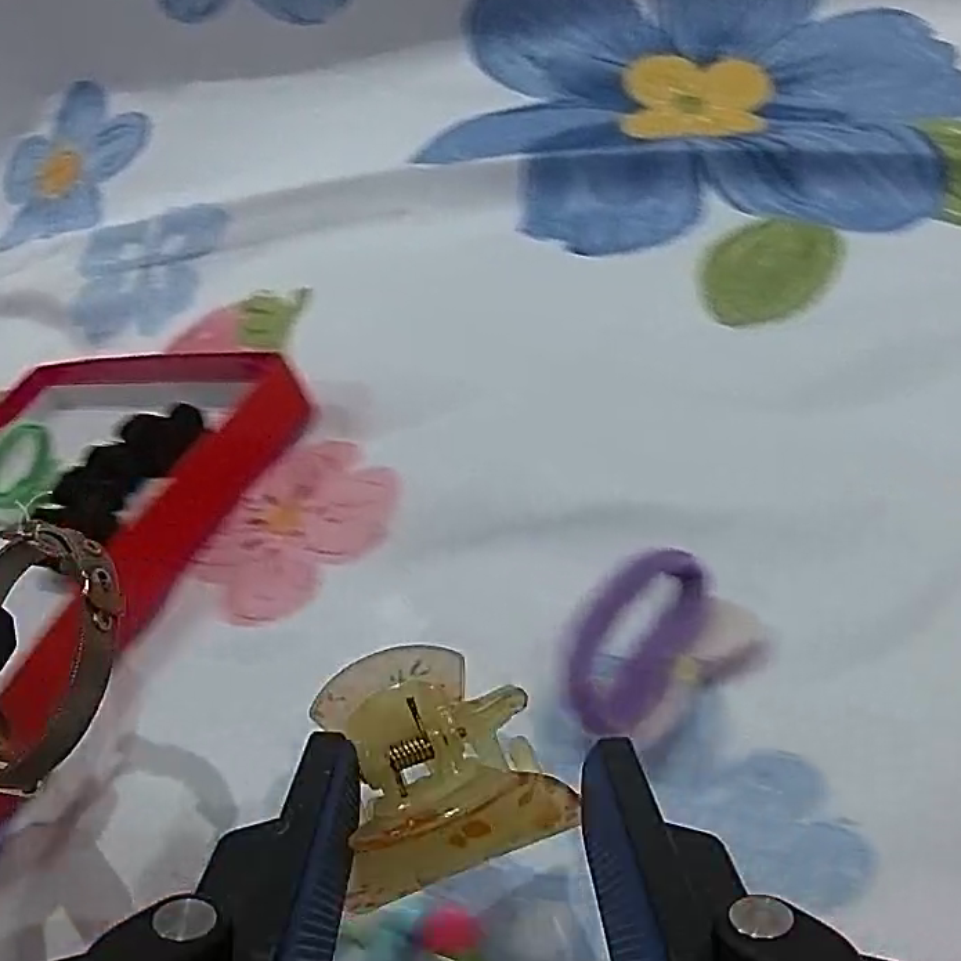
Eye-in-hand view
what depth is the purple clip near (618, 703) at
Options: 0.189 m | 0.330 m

0.189 m

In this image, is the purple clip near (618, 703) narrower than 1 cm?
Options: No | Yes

No

